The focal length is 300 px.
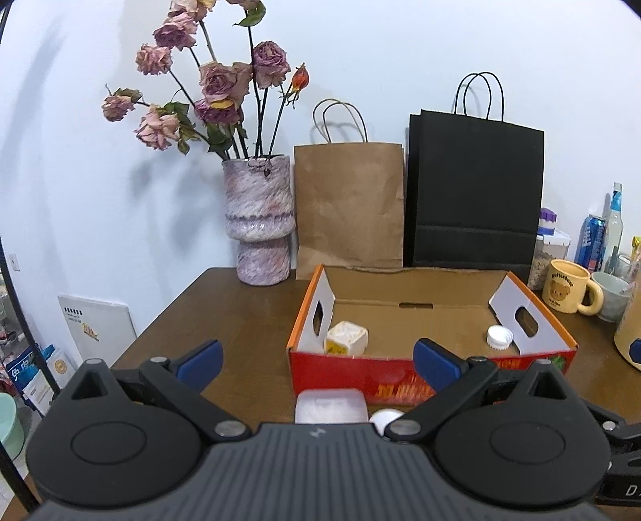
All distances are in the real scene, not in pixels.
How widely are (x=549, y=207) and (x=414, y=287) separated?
44.4 cm

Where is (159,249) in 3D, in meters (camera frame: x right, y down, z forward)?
(-0.422, -0.049, 0.714)

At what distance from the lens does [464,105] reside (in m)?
0.502

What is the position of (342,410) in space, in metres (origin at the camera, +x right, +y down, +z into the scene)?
(0.022, 0.129, 0.249)

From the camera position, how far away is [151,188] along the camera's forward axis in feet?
2.147

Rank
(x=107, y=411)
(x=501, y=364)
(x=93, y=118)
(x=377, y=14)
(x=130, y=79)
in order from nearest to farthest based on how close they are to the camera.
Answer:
(x=107, y=411) < (x=501, y=364) < (x=377, y=14) < (x=130, y=79) < (x=93, y=118)

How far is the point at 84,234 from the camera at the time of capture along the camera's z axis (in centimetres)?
73.1

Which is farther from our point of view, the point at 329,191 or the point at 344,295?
the point at 329,191

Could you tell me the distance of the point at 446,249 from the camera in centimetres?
51.0

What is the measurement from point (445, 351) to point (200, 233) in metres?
0.671

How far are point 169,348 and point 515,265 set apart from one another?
630 mm

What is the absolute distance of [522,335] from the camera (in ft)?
1.158

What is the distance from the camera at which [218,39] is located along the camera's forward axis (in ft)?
1.635

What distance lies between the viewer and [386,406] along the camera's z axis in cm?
29.3

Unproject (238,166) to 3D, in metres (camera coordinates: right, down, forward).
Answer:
(-0.137, -0.173, 0.482)

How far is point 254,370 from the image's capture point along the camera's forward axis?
0.357 meters

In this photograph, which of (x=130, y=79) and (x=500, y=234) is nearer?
(x=500, y=234)

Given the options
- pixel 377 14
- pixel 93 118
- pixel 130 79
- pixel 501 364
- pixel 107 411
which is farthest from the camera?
pixel 93 118

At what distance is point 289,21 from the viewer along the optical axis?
47.3 centimetres

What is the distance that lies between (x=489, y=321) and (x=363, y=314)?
21.8 centimetres

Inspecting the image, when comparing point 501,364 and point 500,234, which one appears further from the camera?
point 500,234

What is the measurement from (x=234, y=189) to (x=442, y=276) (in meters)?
0.389

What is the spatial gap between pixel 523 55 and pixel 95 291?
4.616 feet
